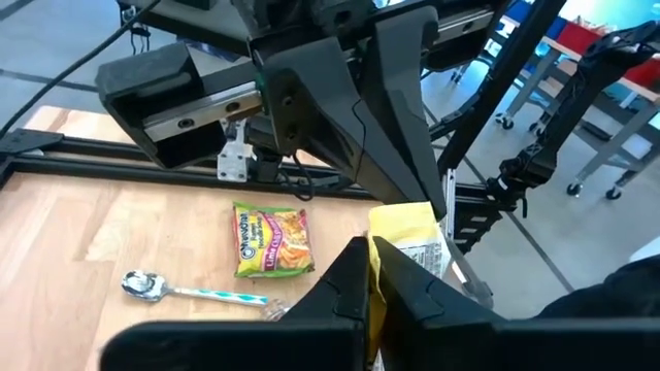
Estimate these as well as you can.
camera-to-point at x=155, y=301 distance (cm) = 40.7
depth offset the point at x=546, y=92 relative to the point at x=133, y=265 (cm) = 329.1
extra camera distance the point at x=527, y=247 compared to the point at x=66, y=253 (cm) = 183.2
